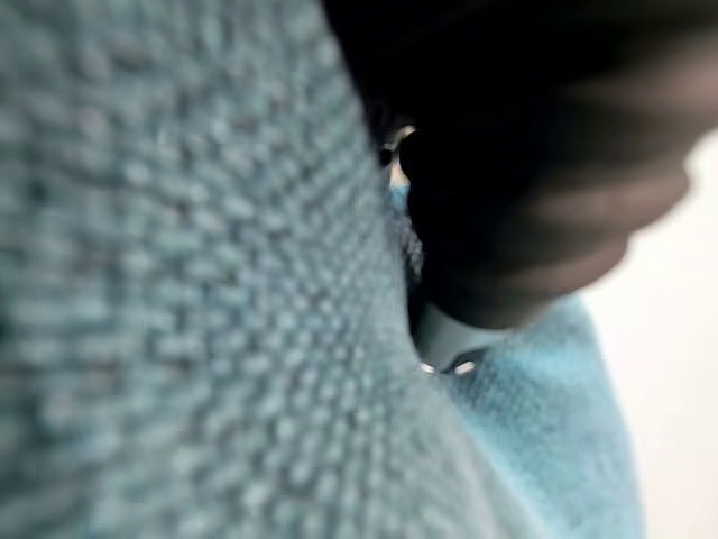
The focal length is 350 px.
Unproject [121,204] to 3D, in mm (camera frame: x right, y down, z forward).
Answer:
(-51, -17, 73)

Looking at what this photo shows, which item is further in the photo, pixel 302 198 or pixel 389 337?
pixel 302 198

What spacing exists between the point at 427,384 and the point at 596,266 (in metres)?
0.049

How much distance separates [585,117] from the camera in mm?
56

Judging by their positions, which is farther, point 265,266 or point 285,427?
point 265,266

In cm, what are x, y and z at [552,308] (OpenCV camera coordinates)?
(5.6, 0.6, 10.7)

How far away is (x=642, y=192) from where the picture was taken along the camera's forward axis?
0.216ft

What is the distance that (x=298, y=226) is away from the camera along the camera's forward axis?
9.1cm

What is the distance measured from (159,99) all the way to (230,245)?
33 millimetres

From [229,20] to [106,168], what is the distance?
1.63 inches

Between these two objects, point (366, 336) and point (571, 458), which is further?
point (571, 458)

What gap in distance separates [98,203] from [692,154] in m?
0.114

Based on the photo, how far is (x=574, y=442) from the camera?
0.094 metres

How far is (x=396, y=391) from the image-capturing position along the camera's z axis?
2.40 inches

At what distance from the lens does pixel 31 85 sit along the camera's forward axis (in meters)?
0.068

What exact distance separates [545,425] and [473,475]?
0.035m

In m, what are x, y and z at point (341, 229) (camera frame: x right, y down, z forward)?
(-0.007, -0.017, 0.101)

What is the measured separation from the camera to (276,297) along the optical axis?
0.084 meters

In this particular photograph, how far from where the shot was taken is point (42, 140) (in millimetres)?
69

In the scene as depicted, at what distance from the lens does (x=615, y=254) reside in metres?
0.082
